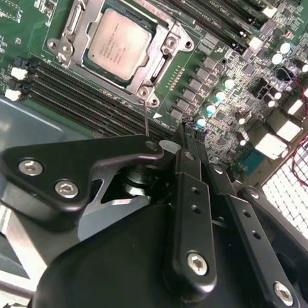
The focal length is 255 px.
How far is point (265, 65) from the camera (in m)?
0.210
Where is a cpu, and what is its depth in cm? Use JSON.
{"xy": [117, 43], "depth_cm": 19.6}
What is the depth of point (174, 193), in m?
0.094
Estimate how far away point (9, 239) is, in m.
0.072
